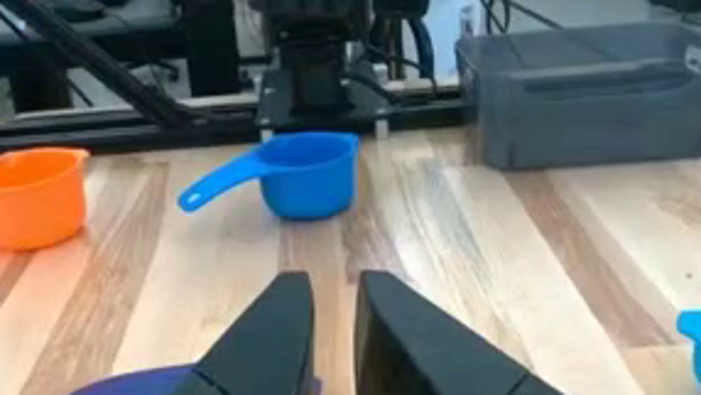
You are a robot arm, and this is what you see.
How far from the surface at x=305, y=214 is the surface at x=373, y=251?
Roughly 0.068 m
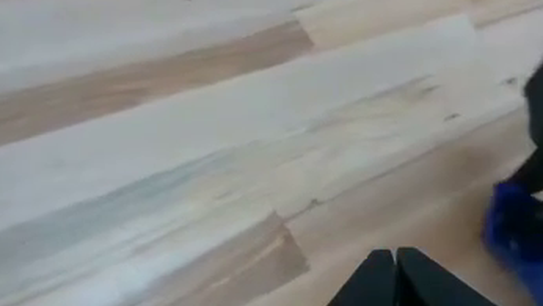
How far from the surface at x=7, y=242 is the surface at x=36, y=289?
Roughly 0.027 m
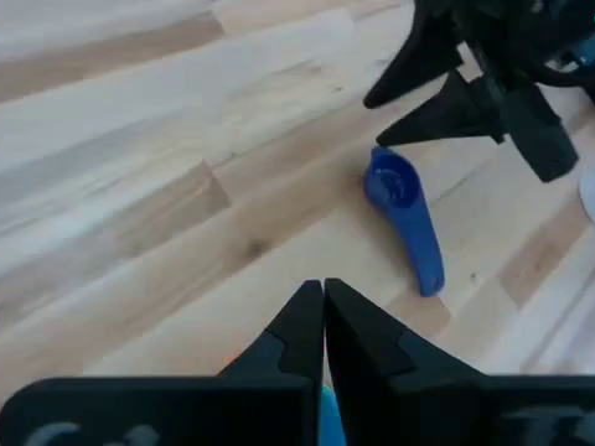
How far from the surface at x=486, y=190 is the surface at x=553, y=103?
Roughly 0.244 m
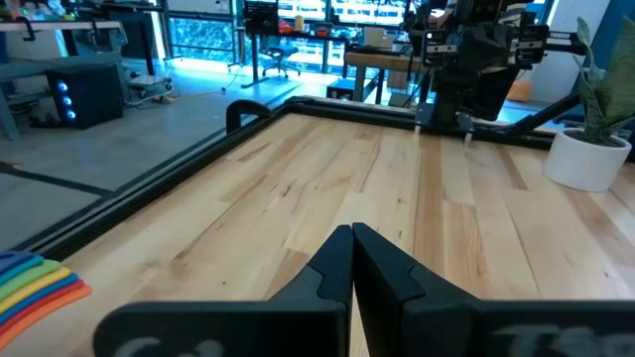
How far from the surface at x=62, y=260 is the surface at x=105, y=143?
Roughly 2.541 m
